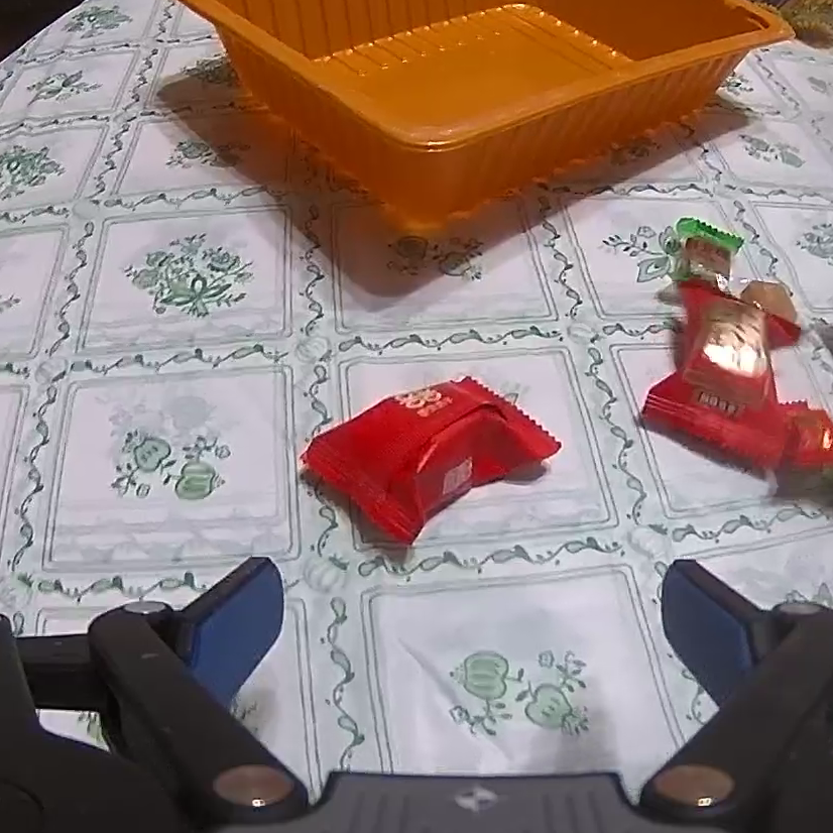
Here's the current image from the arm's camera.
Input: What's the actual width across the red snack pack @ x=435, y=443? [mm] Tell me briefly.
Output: In reality, the red snack pack @ x=435, y=443 is 36 millimetres wide.
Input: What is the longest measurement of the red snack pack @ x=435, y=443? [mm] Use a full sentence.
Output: Based on the photo, the length of the red snack pack @ x=435, y=443 is estimated at 57 millimetres.
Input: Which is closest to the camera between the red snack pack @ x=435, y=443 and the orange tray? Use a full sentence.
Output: Between the red snack pack @ x=435, y=443 and the orange tray, the one more in the foreground is the red snack pack.
